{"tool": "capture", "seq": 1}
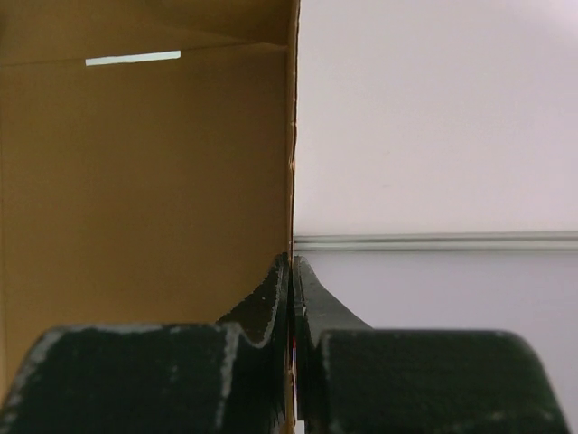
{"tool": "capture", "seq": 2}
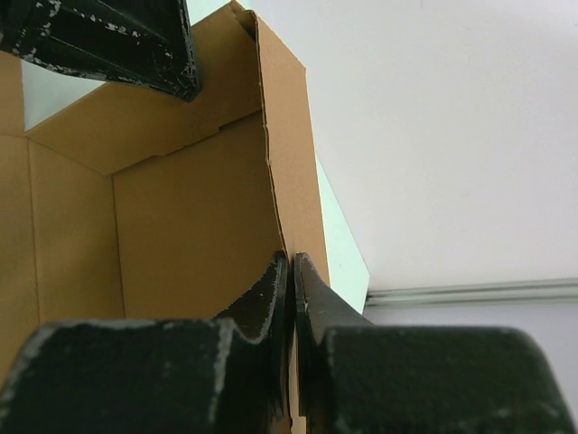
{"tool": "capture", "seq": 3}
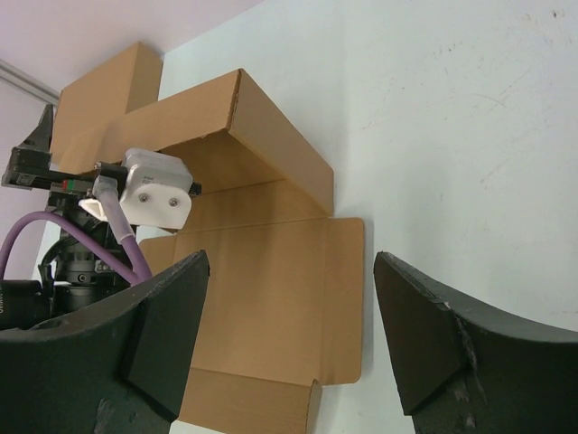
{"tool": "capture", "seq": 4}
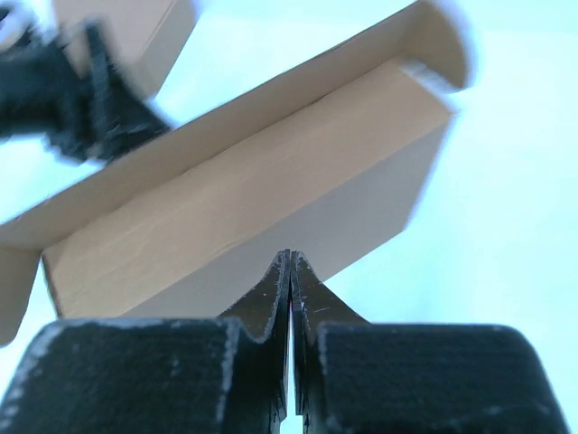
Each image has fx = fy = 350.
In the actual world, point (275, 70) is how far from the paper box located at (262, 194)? 15.3 inches
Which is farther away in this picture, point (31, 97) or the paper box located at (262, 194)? Point (31, 97) is more distant.
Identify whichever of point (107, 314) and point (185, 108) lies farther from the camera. Point (185, 108) lies farther out.
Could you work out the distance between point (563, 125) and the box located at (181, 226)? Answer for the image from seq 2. ~20.8 inches
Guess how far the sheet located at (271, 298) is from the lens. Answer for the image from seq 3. Depth: 16.1 inches.
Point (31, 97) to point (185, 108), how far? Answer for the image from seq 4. roughly 11.4 inches
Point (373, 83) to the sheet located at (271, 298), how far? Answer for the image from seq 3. I'd say 11.3 inches.
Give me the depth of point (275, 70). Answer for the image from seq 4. Approximately 21.1 inches.
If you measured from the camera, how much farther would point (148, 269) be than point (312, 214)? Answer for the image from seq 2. It's 2.7 inches farther away.
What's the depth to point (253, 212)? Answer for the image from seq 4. Close to 8.1 inches.
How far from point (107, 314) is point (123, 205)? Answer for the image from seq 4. Somewhere around 2.5 inches.
